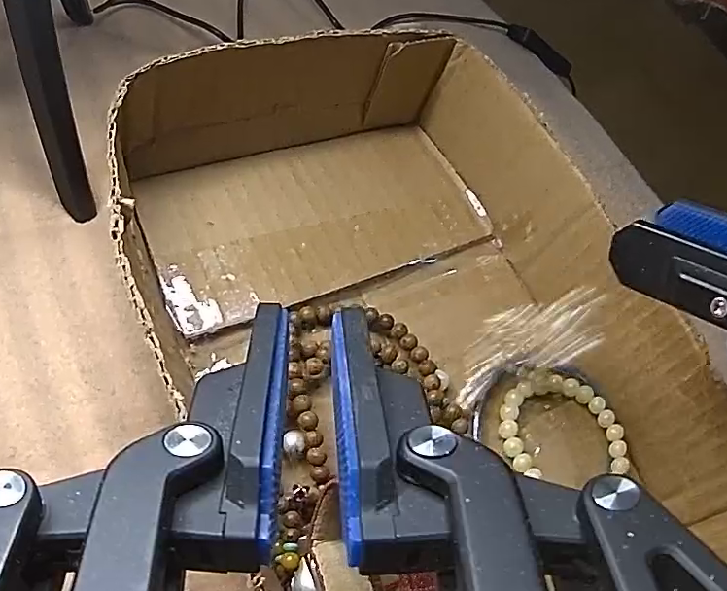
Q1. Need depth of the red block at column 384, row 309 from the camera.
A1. Not in view

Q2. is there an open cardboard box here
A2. Yes

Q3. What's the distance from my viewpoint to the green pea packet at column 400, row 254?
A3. No green pea packet visible

